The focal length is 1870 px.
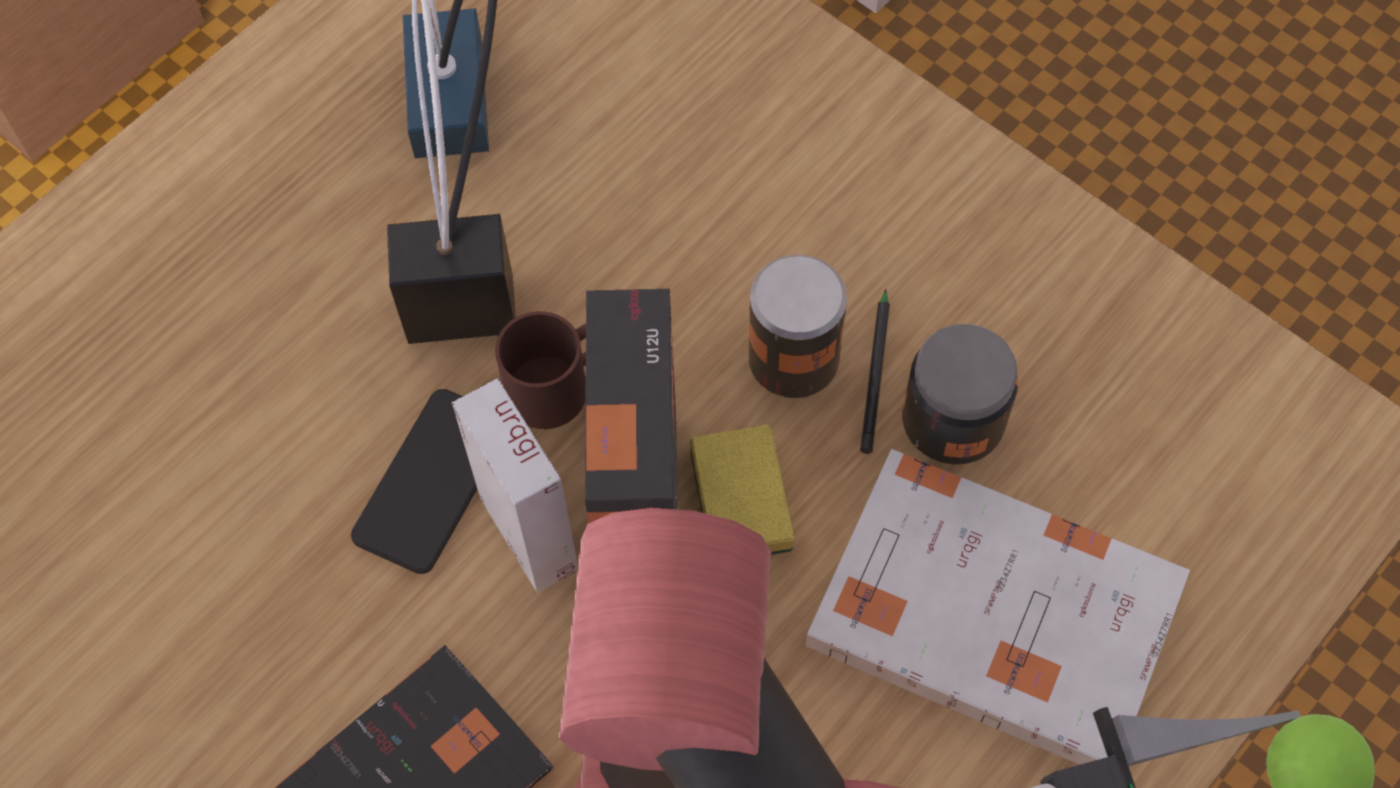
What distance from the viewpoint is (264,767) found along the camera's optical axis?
1.379m

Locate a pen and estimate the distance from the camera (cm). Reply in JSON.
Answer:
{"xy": [875, 375], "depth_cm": 150.4}

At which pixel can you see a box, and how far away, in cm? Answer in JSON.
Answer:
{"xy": [517, 484], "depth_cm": 128.4}

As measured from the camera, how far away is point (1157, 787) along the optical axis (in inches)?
53.76

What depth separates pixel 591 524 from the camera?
98.9 cm

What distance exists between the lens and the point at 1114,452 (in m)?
1.483

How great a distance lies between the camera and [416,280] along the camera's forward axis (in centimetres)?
144.4

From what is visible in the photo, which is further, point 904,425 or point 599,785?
point 904,425

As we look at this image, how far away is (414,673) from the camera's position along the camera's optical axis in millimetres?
1399

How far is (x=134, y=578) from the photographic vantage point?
1445 millimetres

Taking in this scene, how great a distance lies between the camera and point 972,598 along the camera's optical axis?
1401 millimetres

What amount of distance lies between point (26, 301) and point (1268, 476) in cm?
102.1

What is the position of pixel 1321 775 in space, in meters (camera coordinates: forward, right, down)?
(1.069, 0.356, 0.218)

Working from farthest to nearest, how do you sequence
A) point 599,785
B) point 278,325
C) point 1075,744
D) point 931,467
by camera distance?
point 278,325 > point 931,467 > point 1075,744 > point 599,785

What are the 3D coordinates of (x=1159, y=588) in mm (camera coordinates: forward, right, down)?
(1403, 345, 146)

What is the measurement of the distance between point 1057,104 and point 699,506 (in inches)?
56.81

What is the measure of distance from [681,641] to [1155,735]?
317mm

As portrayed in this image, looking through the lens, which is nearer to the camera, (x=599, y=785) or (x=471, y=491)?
(x=599, y=785)

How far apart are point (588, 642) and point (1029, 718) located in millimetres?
516
